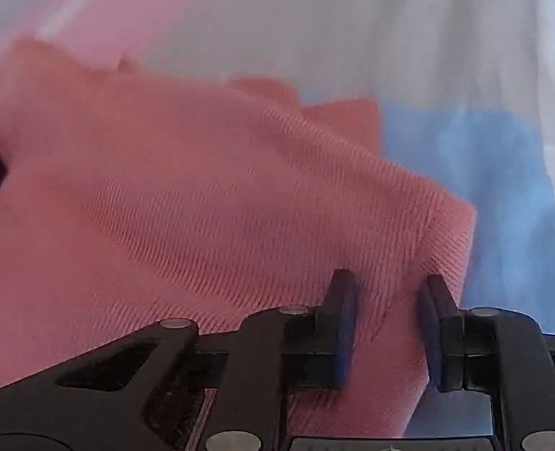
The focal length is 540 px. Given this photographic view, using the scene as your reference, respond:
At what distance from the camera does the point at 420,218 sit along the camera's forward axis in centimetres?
13.0

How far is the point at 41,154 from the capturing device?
17.7 cm

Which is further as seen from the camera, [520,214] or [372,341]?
[520,214]

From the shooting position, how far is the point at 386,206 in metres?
0.134

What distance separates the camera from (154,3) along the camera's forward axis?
0.328 metres

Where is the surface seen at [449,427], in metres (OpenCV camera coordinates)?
(0.039, 0.049, 0.119)

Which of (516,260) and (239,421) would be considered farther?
(516,260)

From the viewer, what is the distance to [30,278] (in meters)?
0.155

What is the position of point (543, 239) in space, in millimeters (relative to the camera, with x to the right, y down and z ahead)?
(87, 6, 164)

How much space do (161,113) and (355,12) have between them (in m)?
0.149

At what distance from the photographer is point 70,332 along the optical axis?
5.66 inches

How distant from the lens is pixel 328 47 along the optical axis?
256 millimetres

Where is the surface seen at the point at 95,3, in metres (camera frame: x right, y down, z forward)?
(-0.137, -0.151, 0.349)

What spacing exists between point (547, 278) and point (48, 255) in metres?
0.156

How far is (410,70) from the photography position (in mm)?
233

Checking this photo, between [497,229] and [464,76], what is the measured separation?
8.7 centimetres

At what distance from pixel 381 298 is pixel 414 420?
0.031 meters

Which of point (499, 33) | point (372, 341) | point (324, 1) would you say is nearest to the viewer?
point (372, 341)

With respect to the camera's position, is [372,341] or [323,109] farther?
[323,109]

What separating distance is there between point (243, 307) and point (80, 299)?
0.049 meters

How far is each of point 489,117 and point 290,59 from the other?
4.02 inches

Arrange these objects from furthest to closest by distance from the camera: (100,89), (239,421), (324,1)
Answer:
1. (324,1)
2. (100,89)
3. (239,421)

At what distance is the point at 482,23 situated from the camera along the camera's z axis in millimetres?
246
